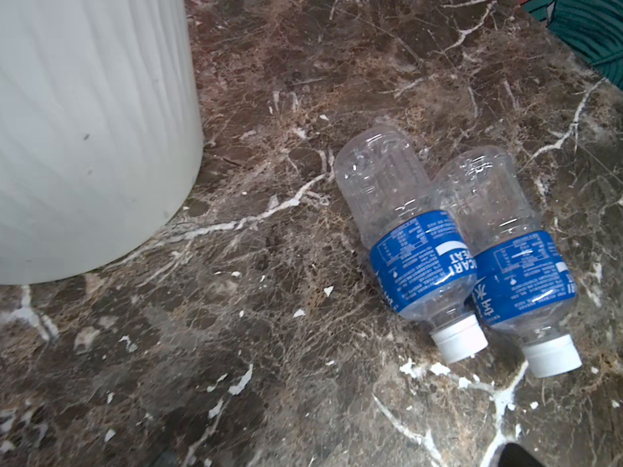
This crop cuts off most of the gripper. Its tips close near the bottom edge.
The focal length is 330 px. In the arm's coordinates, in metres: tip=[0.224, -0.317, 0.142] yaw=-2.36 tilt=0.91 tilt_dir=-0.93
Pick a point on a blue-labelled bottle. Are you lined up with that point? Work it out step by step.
Blue-labelled bottle: pixel (420, 254)
Where the gripper would land if lowered vertically: (295, 447)
Error right in the picture ≈ 0.070 m
Error up in the picture ≈ 0.103 m
Picture right, in the arm's axes = (cos(yaw), sin(yaw)) = (cos(-2.36), sin(-2.36)) = (-0.710, -0.704)
Picture up, in the arm's axes = (-sin(yaw), cos(yaw)) = (0.704, -0.710)
Move = error right × picture right + error up × picture up = 0.070 × (-0.710, -0.704) + 0.103 × (0.704, -0.710) = (0.023, -0.122) m
New position = tip + move = (0.224, -0.317) + (0.023, -0.122) = (0.247, -0.439) m
Distance to move = √(0.023² + (-0.122)²) = 0.124 m
Lined up (within 0.02 m)? 0.124 ≥ 0.02, so no
